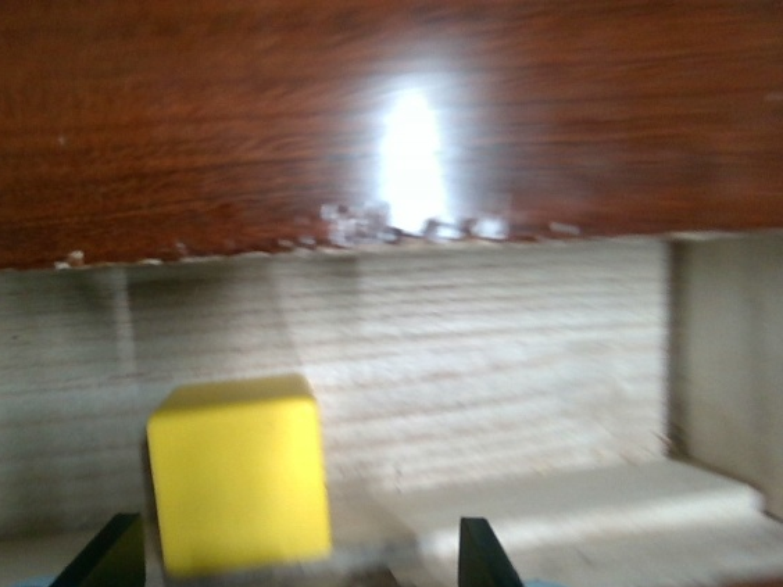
Report fingertip-to-yellow block range. Give it in m.
=> 0.035
